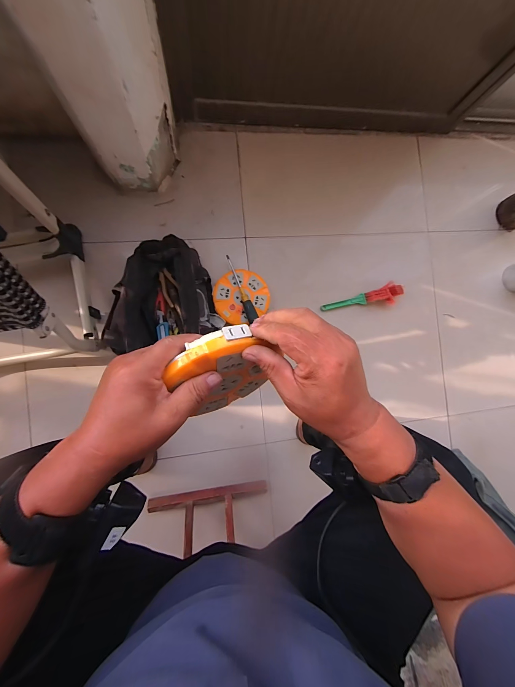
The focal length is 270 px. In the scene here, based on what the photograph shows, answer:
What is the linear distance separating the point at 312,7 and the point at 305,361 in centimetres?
73.3

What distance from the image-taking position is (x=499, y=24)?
0.588 meters

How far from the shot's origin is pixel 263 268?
791 mm

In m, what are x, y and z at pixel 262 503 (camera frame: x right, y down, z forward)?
(0.013, 0.434, 0.724)

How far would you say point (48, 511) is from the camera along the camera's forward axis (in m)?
0.200

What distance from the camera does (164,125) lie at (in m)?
0.611

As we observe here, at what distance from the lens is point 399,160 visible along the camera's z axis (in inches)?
32.52

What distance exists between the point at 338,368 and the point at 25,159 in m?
0.967

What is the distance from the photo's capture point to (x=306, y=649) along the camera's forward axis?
0.202 metres

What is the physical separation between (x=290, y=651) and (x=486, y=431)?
0.992 metres

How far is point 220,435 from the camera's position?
0.762 meters

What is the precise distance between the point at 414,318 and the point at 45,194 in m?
1.109

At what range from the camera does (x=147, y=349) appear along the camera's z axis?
0.240 m

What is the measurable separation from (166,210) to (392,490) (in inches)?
31.27

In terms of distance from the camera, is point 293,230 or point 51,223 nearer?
point 51,223

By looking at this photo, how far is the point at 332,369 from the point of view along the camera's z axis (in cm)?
21.1

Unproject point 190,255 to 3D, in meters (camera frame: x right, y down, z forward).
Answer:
(-0.168, -0.220, 0.666)

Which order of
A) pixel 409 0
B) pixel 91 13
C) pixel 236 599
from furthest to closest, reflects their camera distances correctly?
pixel 409 0
pixel 91 13
pixel 236 599

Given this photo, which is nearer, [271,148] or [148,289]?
[148,289]

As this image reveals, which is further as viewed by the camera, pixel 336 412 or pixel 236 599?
pixel 236 599

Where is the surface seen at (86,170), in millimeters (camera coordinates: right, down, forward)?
(-461, -467, 719)

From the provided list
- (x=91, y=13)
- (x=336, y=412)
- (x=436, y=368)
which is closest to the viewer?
(x=336, y=412)

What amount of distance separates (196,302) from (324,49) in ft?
2.073
